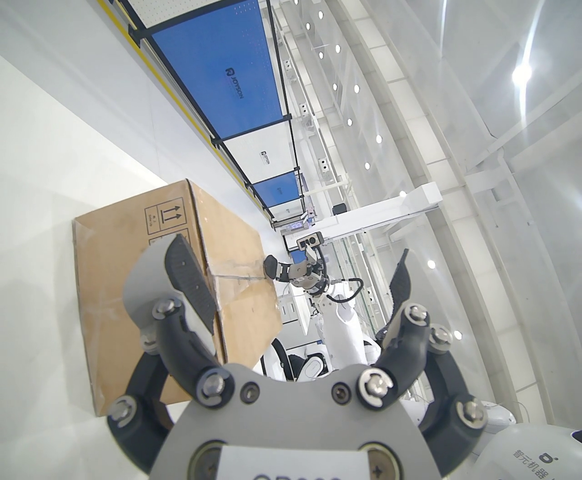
(1) Is the distance from the camera to the spot at column 282, row 165 smaller than the distance from the camera to the spot at column 357, row 195? (yes/no)
Solution: Yes.
(2) Tell me how far into the scene the spot at column 257, row 190 sits, measured from the camera.
Solution: 4.84 metres, roughly.
(3) What depth does the camera see the spot at column 133, row 41 at?
Solution: Maybe 1.62 metres.
